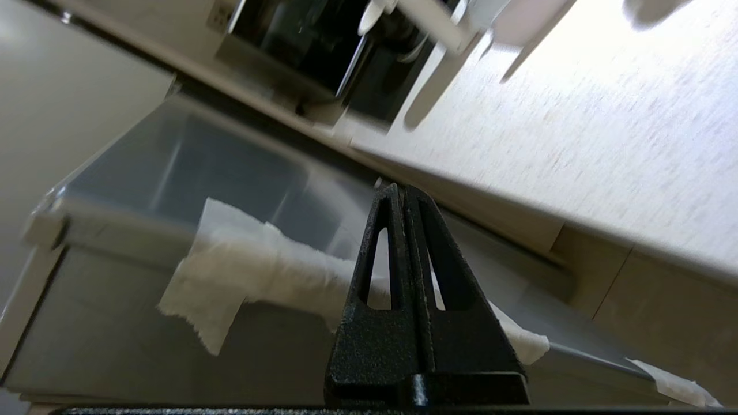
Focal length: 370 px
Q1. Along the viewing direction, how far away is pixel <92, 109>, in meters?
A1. About 0.531m

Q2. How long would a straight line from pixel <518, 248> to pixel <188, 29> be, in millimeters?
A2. About 1253mm

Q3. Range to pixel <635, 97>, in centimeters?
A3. About 32.6cm

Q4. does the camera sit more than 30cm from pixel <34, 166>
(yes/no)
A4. Yes

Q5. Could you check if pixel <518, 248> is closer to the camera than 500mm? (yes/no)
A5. No

